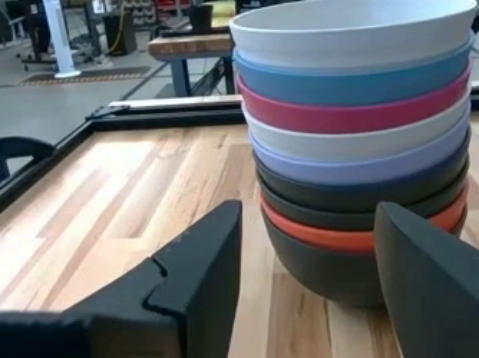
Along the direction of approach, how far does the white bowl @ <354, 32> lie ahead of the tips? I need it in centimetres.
Roughly 14 cm ahead of the tips.
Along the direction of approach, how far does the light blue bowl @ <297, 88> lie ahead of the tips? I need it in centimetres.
Roughly 15 cm ahead of the tips.
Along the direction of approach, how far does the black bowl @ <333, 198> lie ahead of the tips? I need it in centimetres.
Roughly 15 cm ahead of the tips.
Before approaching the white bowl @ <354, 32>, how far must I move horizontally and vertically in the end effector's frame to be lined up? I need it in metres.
Shift 0.03 m to the right and 0.03 m up.
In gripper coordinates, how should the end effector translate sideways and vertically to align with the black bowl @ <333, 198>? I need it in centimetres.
To center the black bowl @ <333, 198> on the tool axis, the gripper moves 2 cm to the right and 7 cm down.
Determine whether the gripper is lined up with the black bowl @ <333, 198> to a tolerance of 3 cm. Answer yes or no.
No.
